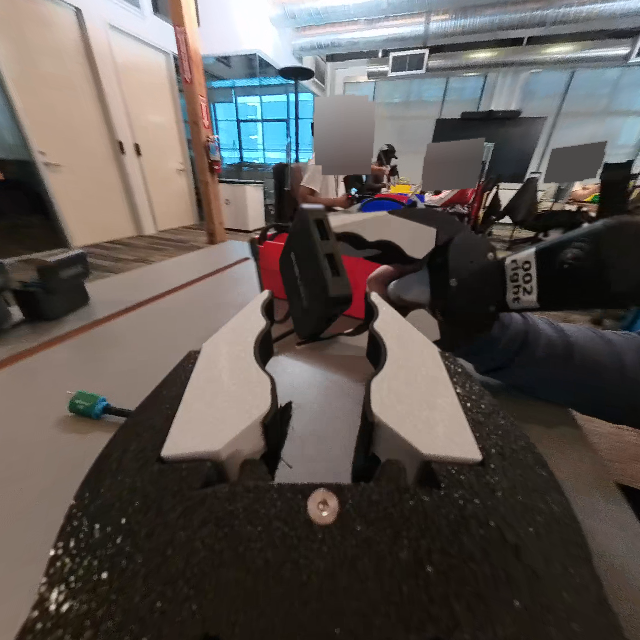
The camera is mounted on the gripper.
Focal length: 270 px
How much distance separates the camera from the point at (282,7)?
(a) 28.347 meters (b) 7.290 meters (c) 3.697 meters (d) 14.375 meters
(c)
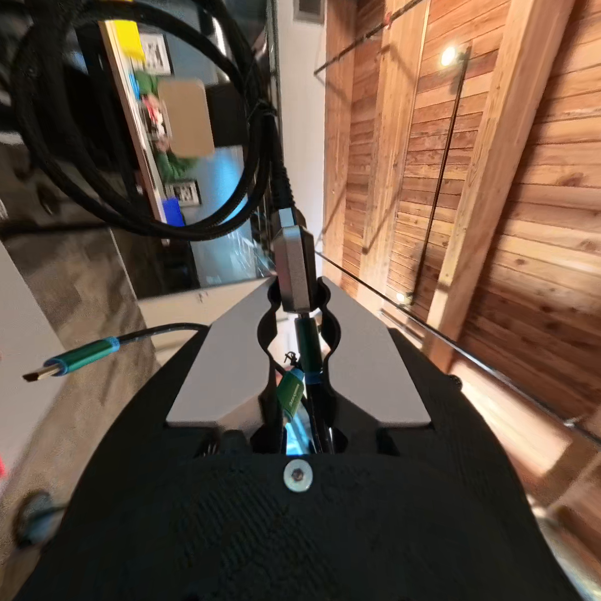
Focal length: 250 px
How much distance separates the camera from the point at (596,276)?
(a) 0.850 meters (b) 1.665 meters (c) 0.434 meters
(b)
